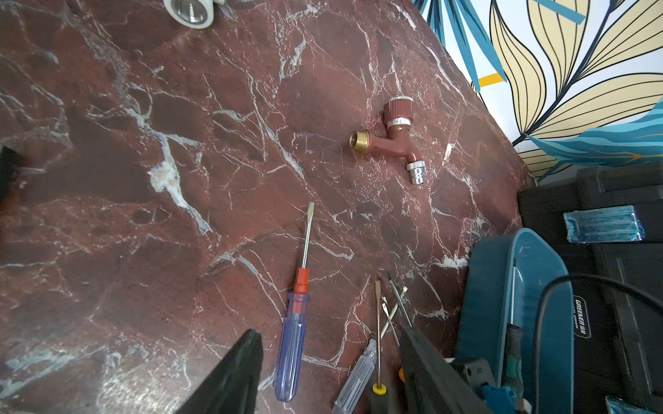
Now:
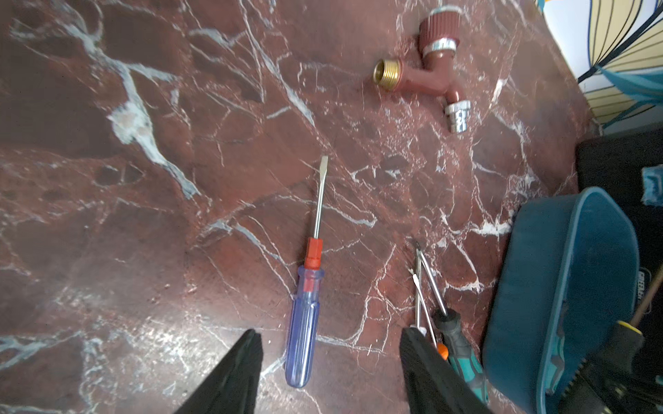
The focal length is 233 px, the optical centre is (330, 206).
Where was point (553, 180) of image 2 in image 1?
[501, 222]
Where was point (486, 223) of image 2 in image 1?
[446, 257]
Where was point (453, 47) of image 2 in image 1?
[408, 123]
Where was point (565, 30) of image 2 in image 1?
[497, 107]
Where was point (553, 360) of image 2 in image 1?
[512, 381]
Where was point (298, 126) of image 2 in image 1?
[291, 179]
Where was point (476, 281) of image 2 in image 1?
[441, 308]
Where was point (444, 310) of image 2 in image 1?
hidden
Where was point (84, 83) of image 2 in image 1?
[133, 148]
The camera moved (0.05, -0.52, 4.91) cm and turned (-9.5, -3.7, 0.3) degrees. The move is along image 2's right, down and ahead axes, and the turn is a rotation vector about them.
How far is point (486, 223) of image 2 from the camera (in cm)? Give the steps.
Match in image 1: (446, 257)
Lens distortion: small
Without the rotation = (446, 257) rotated by (9.5, 3.7, -0.3) degrees = (463, 218)
Parallax in x = 463 - 486 = -23 px
Pixels from centre = 463 - 330 = 133 px
Depth = (focal length * move right - pixels from centre * move ahead) / parallax = (233 * 0.05 - 133 * 4.91) / (-23) = (11.65 - 653.03) / (-23) = -641.38 / (-23) = 27.9 cm
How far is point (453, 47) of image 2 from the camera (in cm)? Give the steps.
Match in image 1: (408, 123)
Lens distortion: small, but non-square pixels can throw off triangulation
Depth by eye ≈ 22.0 cm
